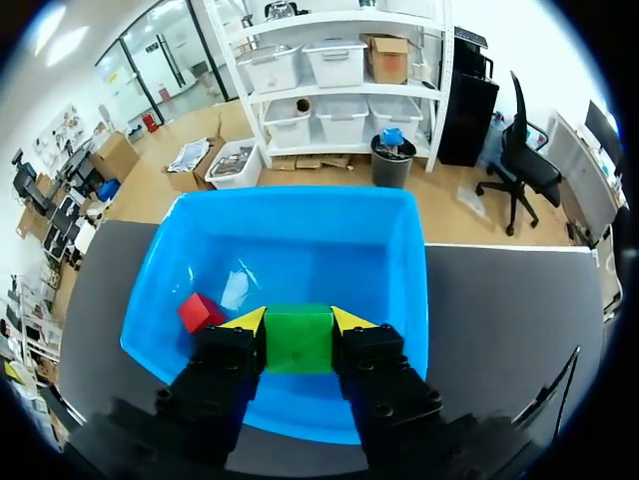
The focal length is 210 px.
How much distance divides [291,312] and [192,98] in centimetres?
374.1

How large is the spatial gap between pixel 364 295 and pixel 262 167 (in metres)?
1.419

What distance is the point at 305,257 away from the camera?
0.202 m

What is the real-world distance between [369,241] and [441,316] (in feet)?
0.326

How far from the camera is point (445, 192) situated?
1063mm

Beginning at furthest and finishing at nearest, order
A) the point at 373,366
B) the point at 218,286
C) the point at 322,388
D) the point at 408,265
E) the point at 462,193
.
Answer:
the point at 462,193, the point at 218,286, the point at 322,388, the point at 408,265, the point at 373,366

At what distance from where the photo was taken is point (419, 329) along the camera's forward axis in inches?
3.54

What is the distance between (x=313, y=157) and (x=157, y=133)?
3071 millimetres

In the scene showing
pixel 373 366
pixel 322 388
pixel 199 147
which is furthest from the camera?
pixel 199 147

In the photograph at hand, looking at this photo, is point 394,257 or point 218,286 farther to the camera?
point 218,286

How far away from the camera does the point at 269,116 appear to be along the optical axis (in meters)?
1.187

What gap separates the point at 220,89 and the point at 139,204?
2.076 m

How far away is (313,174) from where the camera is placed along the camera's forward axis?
1345 millimetres

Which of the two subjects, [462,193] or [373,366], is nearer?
[373,366]

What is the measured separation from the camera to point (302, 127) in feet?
3.700

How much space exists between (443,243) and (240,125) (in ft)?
6.728

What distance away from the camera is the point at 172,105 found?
254.2cm

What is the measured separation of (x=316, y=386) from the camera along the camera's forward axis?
0.447ft

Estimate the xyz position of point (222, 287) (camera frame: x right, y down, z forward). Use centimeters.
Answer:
(-8.8, 5.5, 20.0)

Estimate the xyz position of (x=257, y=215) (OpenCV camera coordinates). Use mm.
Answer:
(-46, -17, 189)

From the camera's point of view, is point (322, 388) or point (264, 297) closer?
point (322, 388)

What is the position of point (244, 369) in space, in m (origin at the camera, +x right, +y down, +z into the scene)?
(-0.023, 0.049, 0.062)

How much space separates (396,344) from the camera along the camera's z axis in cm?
7.1
